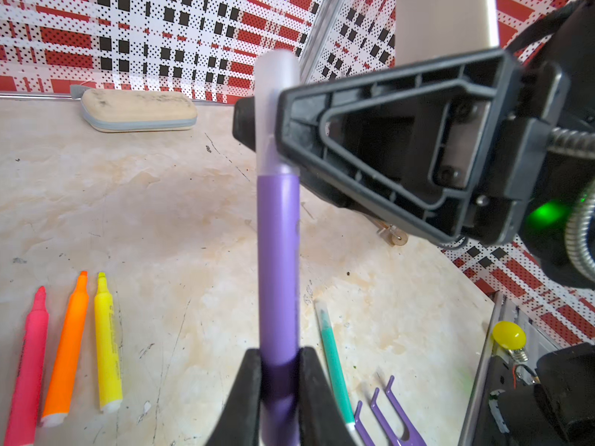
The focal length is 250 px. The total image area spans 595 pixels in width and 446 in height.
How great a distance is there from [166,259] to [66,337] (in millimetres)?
114

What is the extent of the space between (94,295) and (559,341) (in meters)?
0.834

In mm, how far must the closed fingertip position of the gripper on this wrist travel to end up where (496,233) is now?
99

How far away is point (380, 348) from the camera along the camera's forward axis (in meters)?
0.360

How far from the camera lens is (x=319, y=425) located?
2.41 inches

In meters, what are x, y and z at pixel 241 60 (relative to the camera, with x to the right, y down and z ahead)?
(-0.145, -0.393, 0.631)

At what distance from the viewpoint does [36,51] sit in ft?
1.223

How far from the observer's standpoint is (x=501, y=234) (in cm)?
10.7

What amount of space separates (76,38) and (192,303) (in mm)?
476

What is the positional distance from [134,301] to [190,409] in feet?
0.378

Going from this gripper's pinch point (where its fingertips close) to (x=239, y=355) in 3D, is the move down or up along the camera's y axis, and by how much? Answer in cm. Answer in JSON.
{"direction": "down", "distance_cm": 8.4}

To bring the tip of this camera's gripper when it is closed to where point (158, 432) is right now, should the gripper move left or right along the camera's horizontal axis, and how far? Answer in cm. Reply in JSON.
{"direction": "left", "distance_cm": 10.9}

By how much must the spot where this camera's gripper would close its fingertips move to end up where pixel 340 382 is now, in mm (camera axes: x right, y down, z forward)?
(54, 118, 193)

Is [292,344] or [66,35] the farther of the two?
[66,35]

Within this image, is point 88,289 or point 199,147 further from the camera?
point 199,147

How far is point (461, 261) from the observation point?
25.44 inches

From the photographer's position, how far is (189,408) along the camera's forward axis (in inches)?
8.69

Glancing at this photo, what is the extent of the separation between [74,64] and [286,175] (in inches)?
22.94

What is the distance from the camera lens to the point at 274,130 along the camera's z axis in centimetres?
7.5

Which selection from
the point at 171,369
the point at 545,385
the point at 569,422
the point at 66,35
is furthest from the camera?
the point at 66,35

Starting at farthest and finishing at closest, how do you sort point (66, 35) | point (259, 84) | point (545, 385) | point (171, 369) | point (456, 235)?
point (66, 35)
point (545, 385)
point (171, 369)
point (456, 235)
point (259, 84)

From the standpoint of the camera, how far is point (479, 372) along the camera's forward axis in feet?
1.371

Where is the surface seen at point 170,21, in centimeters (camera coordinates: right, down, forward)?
(-25.2, -37.4, 47.3)

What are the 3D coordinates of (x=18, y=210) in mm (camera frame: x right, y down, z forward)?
(-310, -13, 253)

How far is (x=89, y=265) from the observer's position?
253 millimetres

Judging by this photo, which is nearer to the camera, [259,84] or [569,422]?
[259,84]

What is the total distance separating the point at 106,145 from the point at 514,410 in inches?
26.14
